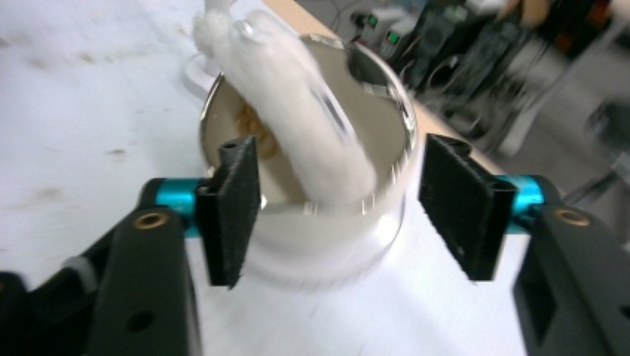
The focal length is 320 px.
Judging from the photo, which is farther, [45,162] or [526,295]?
[45,162]

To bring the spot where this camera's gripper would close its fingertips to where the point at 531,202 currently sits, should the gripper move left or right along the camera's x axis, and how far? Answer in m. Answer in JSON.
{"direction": "right", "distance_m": 0.045}

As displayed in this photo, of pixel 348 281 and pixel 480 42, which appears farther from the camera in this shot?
pixel 480 42

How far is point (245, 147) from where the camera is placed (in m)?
0.098

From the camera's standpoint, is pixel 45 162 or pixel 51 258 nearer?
pixel 51 258

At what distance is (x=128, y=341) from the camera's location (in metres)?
0.045

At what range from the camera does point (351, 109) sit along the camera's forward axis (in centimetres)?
19.5

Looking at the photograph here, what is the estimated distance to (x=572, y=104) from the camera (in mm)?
1777

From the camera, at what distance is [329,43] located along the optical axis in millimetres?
195

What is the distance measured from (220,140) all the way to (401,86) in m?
0.109

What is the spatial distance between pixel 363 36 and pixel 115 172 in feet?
4.931

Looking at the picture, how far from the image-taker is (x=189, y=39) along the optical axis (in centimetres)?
34.7

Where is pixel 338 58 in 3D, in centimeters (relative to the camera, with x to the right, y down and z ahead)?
(1.4, -7.2, 19.5)

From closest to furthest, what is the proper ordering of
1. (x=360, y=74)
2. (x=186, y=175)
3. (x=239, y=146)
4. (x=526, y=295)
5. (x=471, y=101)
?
(x=526, y=295) < (x=239, y=146) < (x=360, y=74) < (x=186, y=175) < (x=471, y=101)

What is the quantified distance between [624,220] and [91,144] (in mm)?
1779

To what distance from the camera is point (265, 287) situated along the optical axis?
0.213m

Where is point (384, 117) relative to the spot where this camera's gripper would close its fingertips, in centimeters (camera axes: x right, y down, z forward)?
(3.0, -4.0, 7.0)

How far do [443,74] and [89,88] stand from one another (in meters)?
1.521

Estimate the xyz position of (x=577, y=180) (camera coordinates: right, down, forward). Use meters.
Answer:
(1.143, 0.012, 1.394)

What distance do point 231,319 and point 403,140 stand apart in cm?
14.7

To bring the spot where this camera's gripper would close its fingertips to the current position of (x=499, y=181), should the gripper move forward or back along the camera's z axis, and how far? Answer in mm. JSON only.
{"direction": "back", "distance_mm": 29}

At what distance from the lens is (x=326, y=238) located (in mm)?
191

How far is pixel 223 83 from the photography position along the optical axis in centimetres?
19.8

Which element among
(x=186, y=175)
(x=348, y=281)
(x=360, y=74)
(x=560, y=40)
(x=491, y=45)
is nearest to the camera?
(x=360, y=74)

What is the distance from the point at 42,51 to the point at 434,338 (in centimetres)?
40.3

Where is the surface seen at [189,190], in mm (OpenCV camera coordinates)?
(-32, 3, 82)

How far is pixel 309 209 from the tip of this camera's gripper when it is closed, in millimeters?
44
